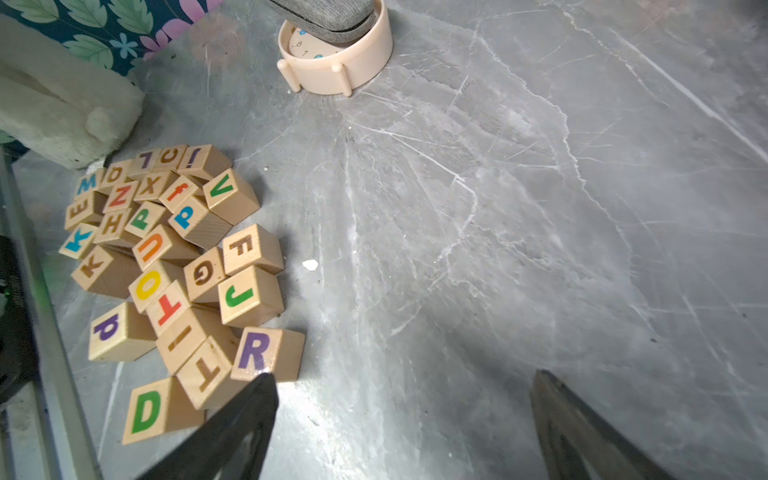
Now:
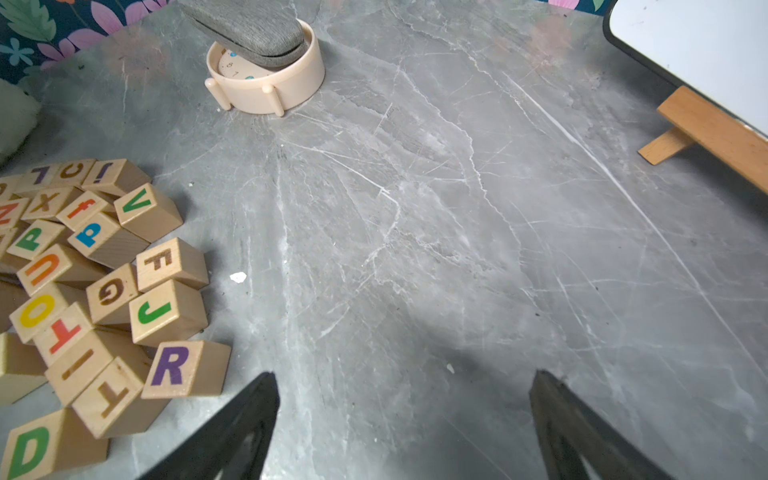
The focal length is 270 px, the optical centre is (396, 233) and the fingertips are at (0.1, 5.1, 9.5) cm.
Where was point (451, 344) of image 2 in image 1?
[539, 363]
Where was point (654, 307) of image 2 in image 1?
out of view
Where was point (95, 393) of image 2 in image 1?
[194, 367]
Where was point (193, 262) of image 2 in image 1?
[270, 248]
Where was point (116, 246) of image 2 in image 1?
[205, 228]
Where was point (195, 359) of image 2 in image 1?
[275, 347]
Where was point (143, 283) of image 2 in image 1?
[229, 267]
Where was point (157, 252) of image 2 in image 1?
[239, 237]
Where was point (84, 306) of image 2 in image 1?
[183, 284]
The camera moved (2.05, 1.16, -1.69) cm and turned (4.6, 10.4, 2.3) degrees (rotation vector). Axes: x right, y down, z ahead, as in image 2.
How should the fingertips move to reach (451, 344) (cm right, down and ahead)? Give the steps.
In image 1: (539, 363)
Lens distortion: small
With the camera's turn undone = (539, 363) rotated by (-4.6, -10.4, -2.3) degrees = (491, 375)
Disparity in x = 491 - 451 = 40 px
Pixels from centre = 491 - 396 = 95 px
Depth = (focal length * move right - pixels from centre * move ahead) / disparity = (270 * 2.05 - 95 * (-1.69)) / 40 = (553.5 - (-160.55)) / 40 = 714.05 / 40 = 17.9 cm
Right of the camera ~ 3.7 cm
Down from the camera ~ 6.9 cm
From the fingertips = (right, down, depth) - fingertips = (3.7, 6.9, 17.9) - (0.1, 5.1, 9.5) = (3.6, 1.8, 8.4) cm
Between the fingers? no
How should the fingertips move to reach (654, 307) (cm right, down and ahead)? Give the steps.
In image 1: out of view, so can't triangulate
Depth by eye ~ 18.8 cm
Right of the camera ~ 18.0 cm
Down from the camera ~ 4.9 cm
From the fingertips = (right, down, depth) - fingertips = (18.0, 4.9, 18.8) - (0.1, 5.1, 9.5) = (17.9, -0.2, 9.3) cm
Between the fingers? no
